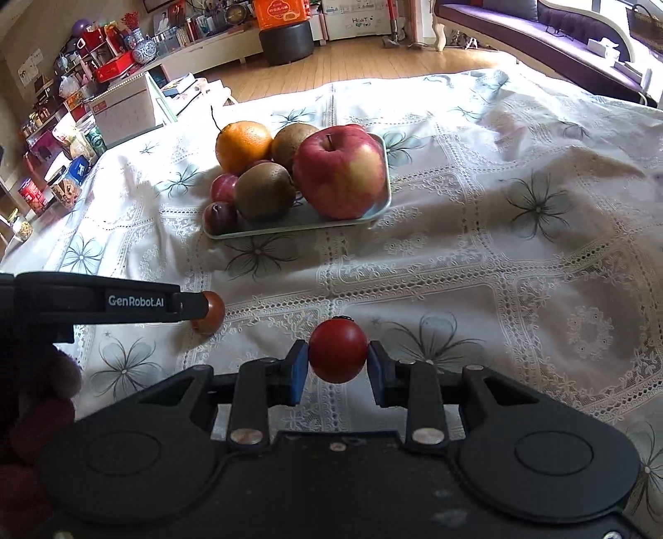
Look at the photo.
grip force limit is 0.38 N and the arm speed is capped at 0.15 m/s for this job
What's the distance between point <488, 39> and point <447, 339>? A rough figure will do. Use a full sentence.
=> Between point <488, 39> and point <447, 339>, the distance is 165 cm.
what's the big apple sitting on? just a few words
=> a pale rectangular plate
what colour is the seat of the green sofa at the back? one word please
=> purple
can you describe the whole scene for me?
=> a black gripper is reaching over a table covered with a pale, flower-patterned cloth, with a small round red tomato between its jaws. further back there's a plate of mixed fruit, and a second black device marked genrobot comes in from the left. behind the table is a bright room with a wooden floor, a sofa and a cluttered counter.
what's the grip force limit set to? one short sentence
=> the grip force limit is 0.38 N.
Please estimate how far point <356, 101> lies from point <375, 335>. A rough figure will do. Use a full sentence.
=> The estimated distance from point <375, 335> to point <356, 101> is 35 cm.
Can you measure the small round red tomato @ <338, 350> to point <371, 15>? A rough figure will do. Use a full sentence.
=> Point <371, 15> lies at a distance from the small round red tomato @ <338, 350> of about 277 cm.
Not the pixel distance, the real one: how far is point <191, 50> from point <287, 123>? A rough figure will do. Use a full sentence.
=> Taking depth into account, point <191, 50> and point <287, 123> are 257 cm apart.
